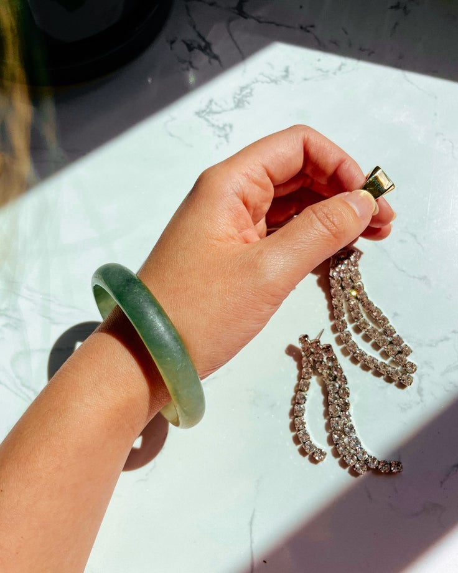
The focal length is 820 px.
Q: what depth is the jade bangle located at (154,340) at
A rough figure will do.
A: 0.32 meters
